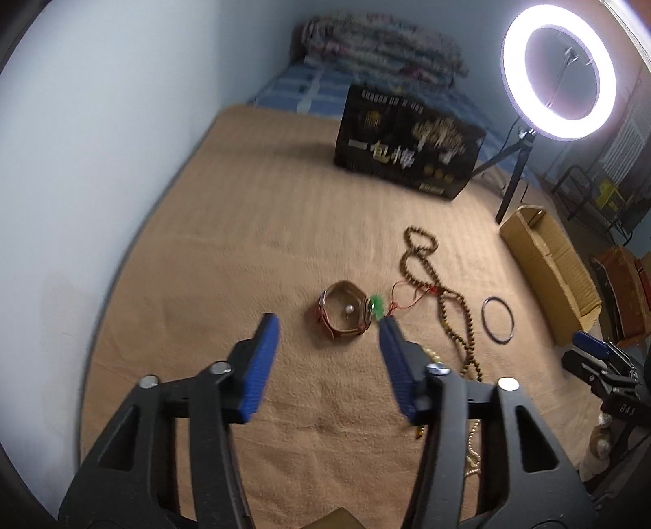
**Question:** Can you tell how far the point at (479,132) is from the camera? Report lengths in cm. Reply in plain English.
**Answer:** Depth: 31 centimeters.

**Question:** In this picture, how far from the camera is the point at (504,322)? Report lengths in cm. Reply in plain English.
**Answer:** The point at (504,322) sits about 28 centimeters away.

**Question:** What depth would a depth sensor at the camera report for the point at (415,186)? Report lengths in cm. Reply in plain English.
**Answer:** Roughly 40 centimeters from the viewpoint.

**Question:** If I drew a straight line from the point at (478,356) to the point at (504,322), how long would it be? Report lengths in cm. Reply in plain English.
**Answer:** They're about 8 centimeters apart.

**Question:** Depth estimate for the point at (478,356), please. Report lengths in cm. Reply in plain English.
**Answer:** Roughly 25 centimeters from the viewpoint.

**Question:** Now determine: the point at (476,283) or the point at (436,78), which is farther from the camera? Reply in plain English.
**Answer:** The point at (436,78) is the farther one.

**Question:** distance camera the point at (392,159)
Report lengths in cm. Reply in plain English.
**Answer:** I'd estimate 38 centimeters.

